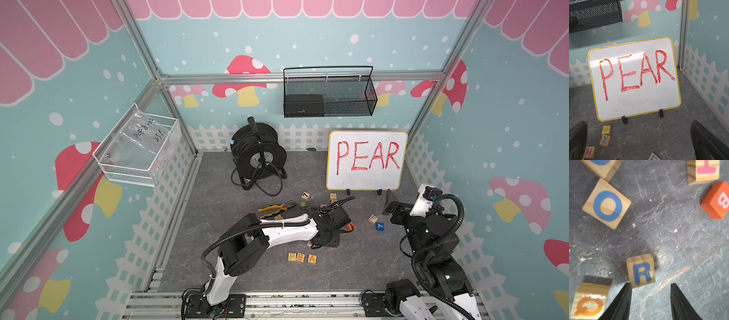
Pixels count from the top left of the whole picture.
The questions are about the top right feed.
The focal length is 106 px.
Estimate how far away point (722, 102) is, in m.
0.421
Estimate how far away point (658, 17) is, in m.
0.573
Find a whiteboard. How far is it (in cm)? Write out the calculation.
Pixel: (634, 79)
Opposite edges: (592, 88), (677, 75)
Apparent size = √((677 − 592)² + (88 − 75)²) = 86 px
Actual size ≈ 35.2 cm
Distance from the camera = focal length × actual size ÷ apparent size = 106 × 35.2 ÷ 86 = 43.4 cm
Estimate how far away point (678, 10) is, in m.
0.566
